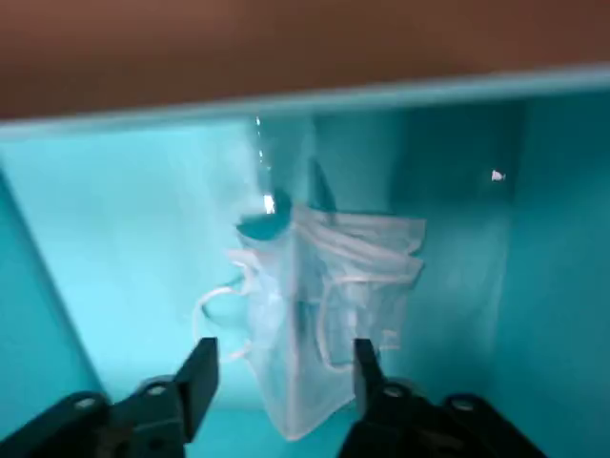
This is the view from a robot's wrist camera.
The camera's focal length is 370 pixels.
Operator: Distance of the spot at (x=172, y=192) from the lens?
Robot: 21.3 cm
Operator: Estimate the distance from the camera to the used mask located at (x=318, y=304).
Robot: 20.1 cm
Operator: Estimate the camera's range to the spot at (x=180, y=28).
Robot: 17.4 cm
